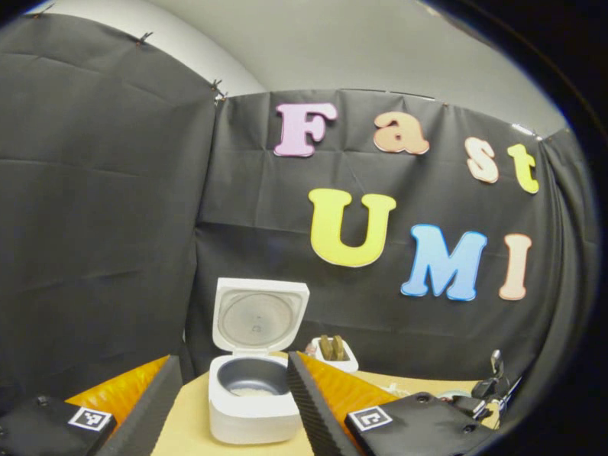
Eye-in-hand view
farther from viewpoint the point at (159, 199) vs the point at (76, 156) ... the point at (159, 199)
the point at (189, 92) z distance from camera ... 104 cm
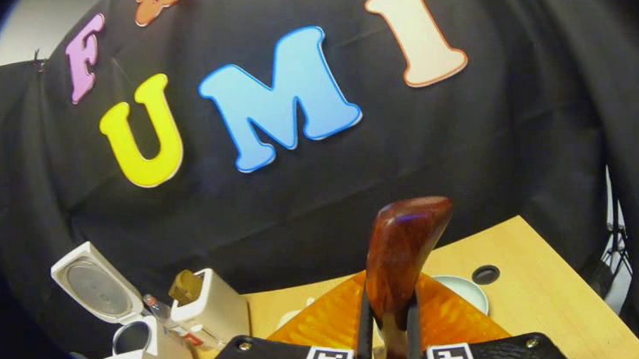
farther from viewpoint the point at (524, 201) vs the point at (226, 263) ... the point at (226, 263)
the point at (409, 305) z distance from camera ... 10 cm
